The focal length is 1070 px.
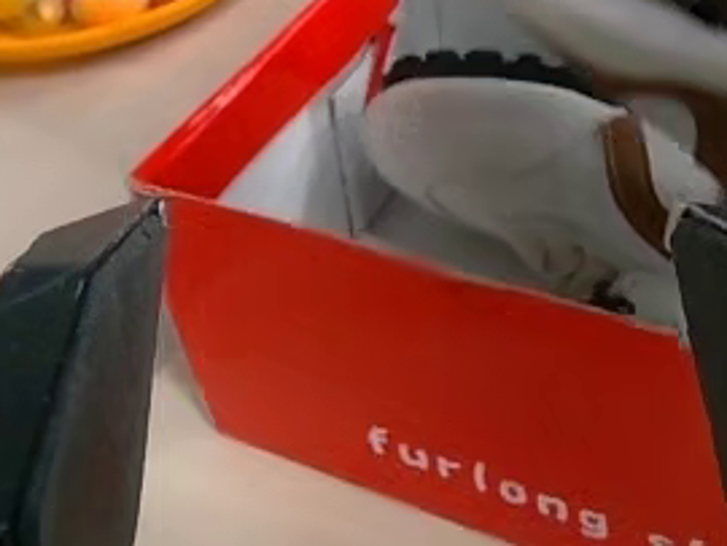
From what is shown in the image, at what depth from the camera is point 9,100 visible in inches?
16.12

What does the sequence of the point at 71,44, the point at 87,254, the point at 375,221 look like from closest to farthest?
1. the point at 87,254
2. the point at 375,221
3. the point at 71,44

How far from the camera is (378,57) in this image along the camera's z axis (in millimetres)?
304

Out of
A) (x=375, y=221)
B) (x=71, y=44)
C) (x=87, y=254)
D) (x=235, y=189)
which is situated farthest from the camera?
(x=71, y=44)

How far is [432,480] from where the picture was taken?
233mm

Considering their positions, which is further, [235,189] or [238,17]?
[238,17]

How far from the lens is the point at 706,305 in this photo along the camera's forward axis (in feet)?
0.321

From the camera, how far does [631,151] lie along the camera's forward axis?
0.237 meters

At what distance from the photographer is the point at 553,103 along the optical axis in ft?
0.825

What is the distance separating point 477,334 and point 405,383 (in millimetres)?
26

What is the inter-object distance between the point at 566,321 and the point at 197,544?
11.1 cm

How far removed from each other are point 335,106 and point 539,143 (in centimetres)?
6.3

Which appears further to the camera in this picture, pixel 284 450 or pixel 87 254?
pixel 284 450

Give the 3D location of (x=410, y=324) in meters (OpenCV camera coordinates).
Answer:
(0.009, 0.009, 0.201)

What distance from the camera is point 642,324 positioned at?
0.172 metres

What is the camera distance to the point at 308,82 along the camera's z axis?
27.4 cm

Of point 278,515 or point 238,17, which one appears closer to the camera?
point 278,515

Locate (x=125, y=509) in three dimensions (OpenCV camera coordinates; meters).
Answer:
(-0.018, 0.018, 0.081)

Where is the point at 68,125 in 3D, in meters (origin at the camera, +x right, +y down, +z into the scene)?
(-0.111, -0.056, 0.393)

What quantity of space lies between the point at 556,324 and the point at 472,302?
15 millimetres

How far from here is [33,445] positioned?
6.4cm
